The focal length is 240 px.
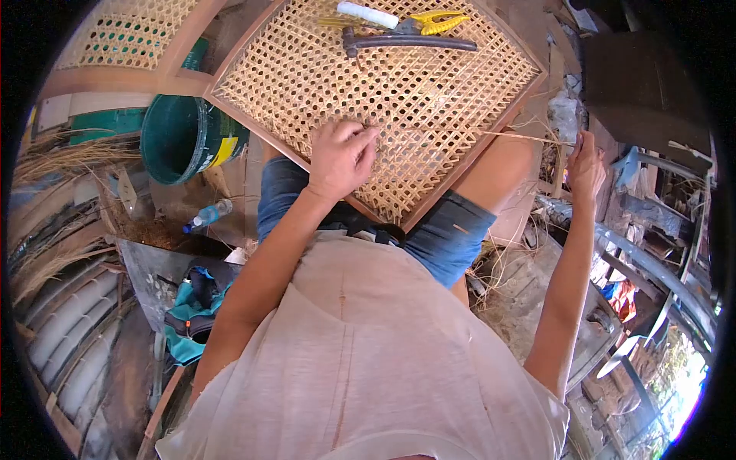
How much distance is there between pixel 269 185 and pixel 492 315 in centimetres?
114.3

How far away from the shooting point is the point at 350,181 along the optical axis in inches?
13.09

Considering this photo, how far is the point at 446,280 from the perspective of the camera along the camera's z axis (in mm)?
452

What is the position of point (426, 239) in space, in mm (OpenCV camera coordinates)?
(107, -10, 429)

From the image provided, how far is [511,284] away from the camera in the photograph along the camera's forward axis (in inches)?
41.86

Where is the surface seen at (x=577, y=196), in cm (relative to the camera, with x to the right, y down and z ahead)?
(37.1, -8.5, 28.9)

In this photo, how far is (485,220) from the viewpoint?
0.39m

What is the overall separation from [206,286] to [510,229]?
1.21m

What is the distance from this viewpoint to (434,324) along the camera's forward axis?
27.9cm

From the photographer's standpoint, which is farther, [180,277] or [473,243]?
[180,277]

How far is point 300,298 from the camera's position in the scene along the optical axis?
27.0 cm

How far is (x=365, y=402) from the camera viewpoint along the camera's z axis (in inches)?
6.70

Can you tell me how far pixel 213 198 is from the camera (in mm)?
838

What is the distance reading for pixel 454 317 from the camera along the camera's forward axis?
29.2cm

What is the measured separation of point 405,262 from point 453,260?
14.9 cm

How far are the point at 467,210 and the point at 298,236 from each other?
28.9 cm

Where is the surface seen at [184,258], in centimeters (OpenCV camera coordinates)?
(-77.7, 6.0, 77.5)

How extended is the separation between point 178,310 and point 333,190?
71.7cm

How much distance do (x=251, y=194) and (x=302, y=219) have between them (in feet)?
2.14
